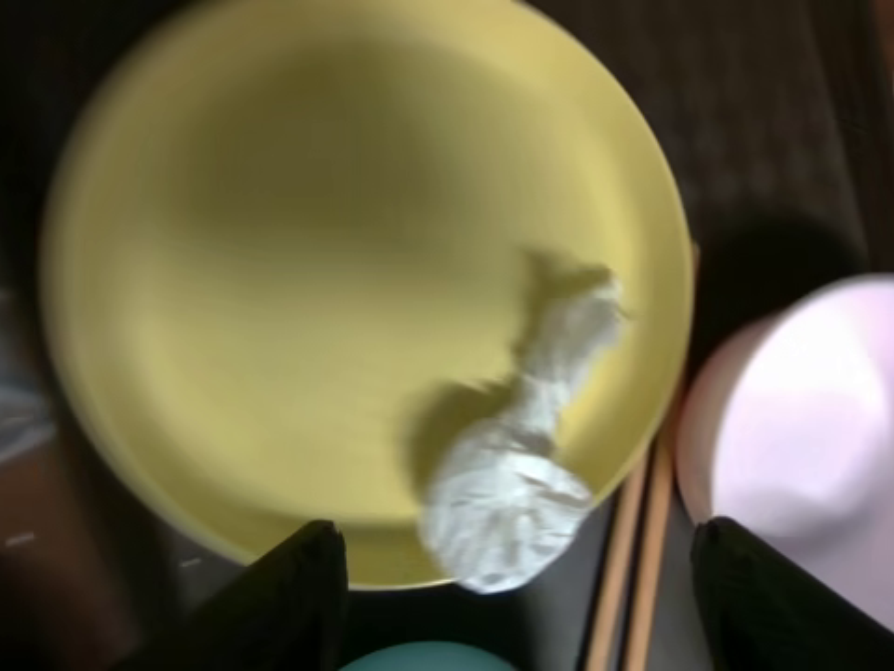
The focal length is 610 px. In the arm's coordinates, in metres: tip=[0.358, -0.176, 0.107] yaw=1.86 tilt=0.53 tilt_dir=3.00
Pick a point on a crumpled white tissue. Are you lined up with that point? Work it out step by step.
Crumpled white tissue: at (511, 474)
Going straight down, the gripper lands at: (438, 451)
Error right in the image ≈ 0.020 m
Error up in the image ≈ -0.006 m
Image right, in the arm's axes = (cos(yaw), sin(yaw)) = (cos(1.86), sin(1.86)) = (-0.285, 0.958)
Image up, in the arm's axes = (-sin(yaw), cos(yaw)) = (-0.958, -0.285)
Move = error right × image right + error up × image up = 0.020 × (-0.285, 0.958) + (-0.006) × (-0.958, -0.285) = (0.000, 0.021) m
Goal = tip + move = (0.358, -0.176) + (0.000, 0.021) = (0.358, -0.155) m
Distance to move = √(0.000² + 0.021²) = 0.021 m
Lined up (within 0.02 m)? 0.021 ≥ 0.02, so no
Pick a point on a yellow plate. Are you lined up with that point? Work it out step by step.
Yellow plate: at (287, 243)
Going straight down, the gripper lands at: (438, 451)
Error right in the image ≈ -0.048 m
Error up in the image ≈ 0.064 m
Image right, in the arm's axes = (cos(yaw), sin(yaw)) = (cos(1.86), sin(1.86)) = (-0.285, 0.958)
Image up, in the arm's axes = (-sin(yaw), cos(yaw)) = (-0.958, -0.285)
Move = error right × image right + error up × image up = -0.048 × (-0.285, 0.958) + 0.064 × (-0.958, -0.285) = (-0.048, -0.064) m
Goal = tip + move = (0.358, -0.176) + (-0.048, -0.064) = (0.310, -0.240) m
Distance to move = √((-0.048)² + (-0.064)²) = 0.080 m
Lined up (within 0.02 m)? 0.080 ≥ 0.02, so no
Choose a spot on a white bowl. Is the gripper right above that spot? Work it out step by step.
White bowl: at (865, 448)
Going straight down, the gripper lands at: (438, 451)
Error right in the image ≈ 0.169 m
Error up in the image ≈ -0.007 m
Image right, in the arm's axes = (cos(yaw), sin(yaw)) = (cos(1.86), sin(1.86)) = (-0.285, 0.958)
Image up, in the arm's axes = (-sin(yaw), cos(yaw)) = (-0.958, -0.285)
Move = error right × image right + error up × image up = 0.169 × (-0.285, 0.958) + (-0.007) × (-0.958, -0.285) = (-0.041, 0.164) m
Goal = tip + move = (0.358, -0.176) + (-0.041, 0.164) = (0.317, -0.012) m
Distance to move = √((-0.041)² + 0.164²) = 0.169 m
Lined up (within 0.02 m)? 0.169 ≥ 0.02, so no
